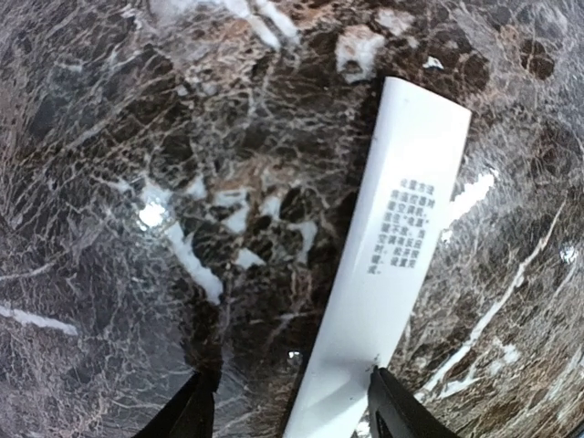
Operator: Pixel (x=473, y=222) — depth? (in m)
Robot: 0.087
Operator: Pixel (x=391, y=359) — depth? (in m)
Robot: 0.097
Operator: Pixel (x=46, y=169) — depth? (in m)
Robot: 0.073
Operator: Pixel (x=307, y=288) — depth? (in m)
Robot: 0.088
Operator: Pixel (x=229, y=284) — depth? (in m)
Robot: 0.086
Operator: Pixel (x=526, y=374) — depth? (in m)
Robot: 0.111
